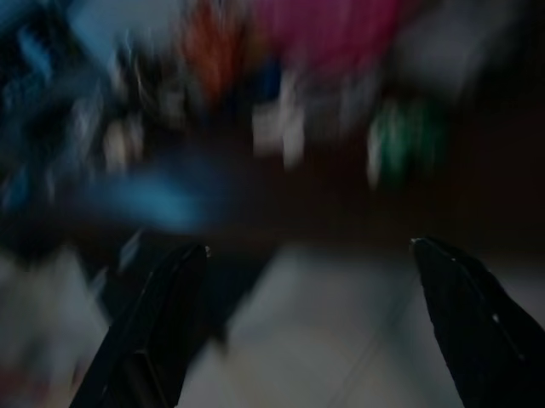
The range from the camera to the spot at (303,373) is 87.8 cm.
Checking the spot at (438,286) against the spot at (192,89), the farther from the camera turns out to be the spot at (192,89).
Given the spot at (387,155) and the spot at (461,374), the farther one from the lens is the spot at (387,155).
The spot at (378,166) lies at roughly 23.6 cm from the camera.
As far as I can tell, the spot at (443,343) is 9.2 cm from the camera.
The segment joining the spot at (378,166) and the spot at (461,374) has a length of 17.0 cm.
As the crow flies, the spot at (387,155) to the spot at (443,343) is 15.7 cm.
From the spot at (192,89) to the spot at (303,373) it is 74.1 cm.
